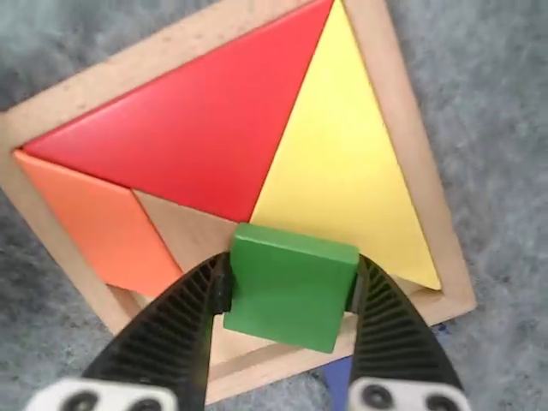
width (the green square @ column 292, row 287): 4 centimeters
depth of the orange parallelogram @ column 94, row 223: 13 centimeters
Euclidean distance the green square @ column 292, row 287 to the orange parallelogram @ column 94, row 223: 7 centimeters
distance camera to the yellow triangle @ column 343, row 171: 12 centimeters
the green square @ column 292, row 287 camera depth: 12 centimeters
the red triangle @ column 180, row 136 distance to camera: 12 centimeters
